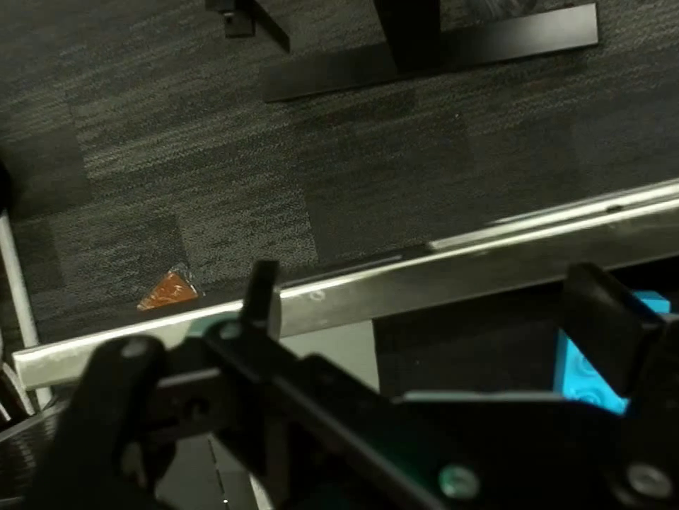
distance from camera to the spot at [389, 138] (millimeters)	1124
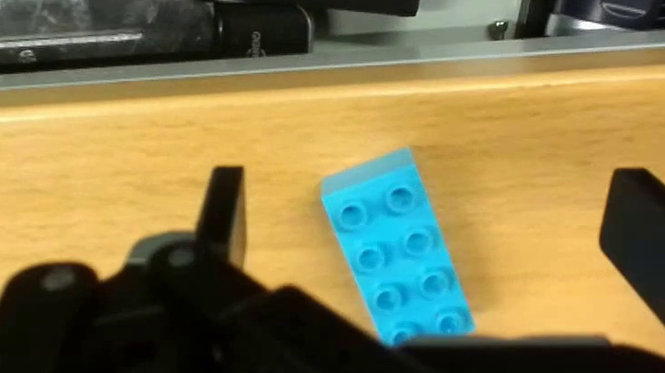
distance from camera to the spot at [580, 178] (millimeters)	232
